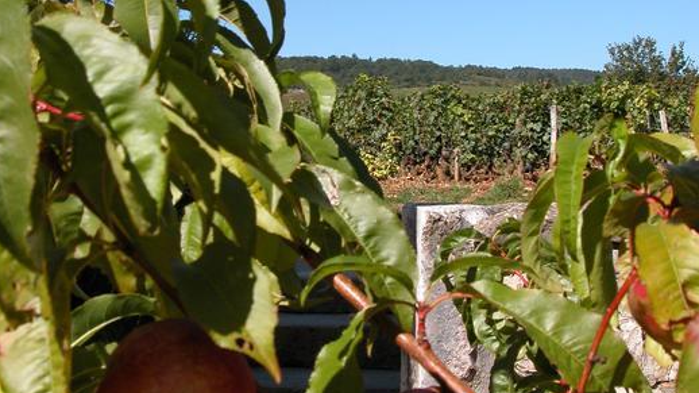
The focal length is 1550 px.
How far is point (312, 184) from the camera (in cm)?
69.9
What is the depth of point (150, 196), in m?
0.547
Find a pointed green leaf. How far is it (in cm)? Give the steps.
Position in the image: (111, 103)
Opposite edges: (65, 14), (157, 222)
Size in pixels = √((157 − 65)² + (222 − 14)²) = 227 px
Real size ≈ 8.2 cm
Distance = focal length × real size / size in pixels = 1550 × 8.2 / 227 = 56.0 cm
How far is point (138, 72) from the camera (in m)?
0.558
